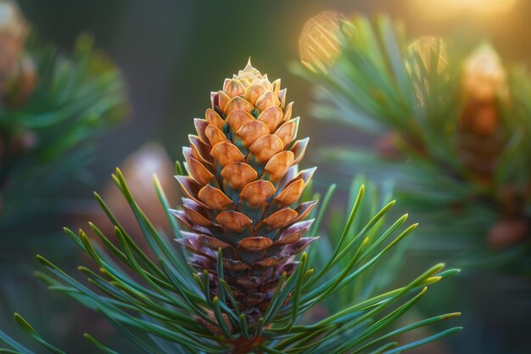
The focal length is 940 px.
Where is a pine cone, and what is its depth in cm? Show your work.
Location: (247, 190)
Edge pixels: (249, 60), (249, 323)
Span in the image = 323 - 60 = 263 px
True span ~ 5.3 cm
Distance = focal length * true span / span in the image = 940 * 5.3 / 263 = 18.9 cm
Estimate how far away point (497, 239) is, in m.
0.25
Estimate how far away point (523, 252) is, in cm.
25.2
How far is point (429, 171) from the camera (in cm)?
26.5
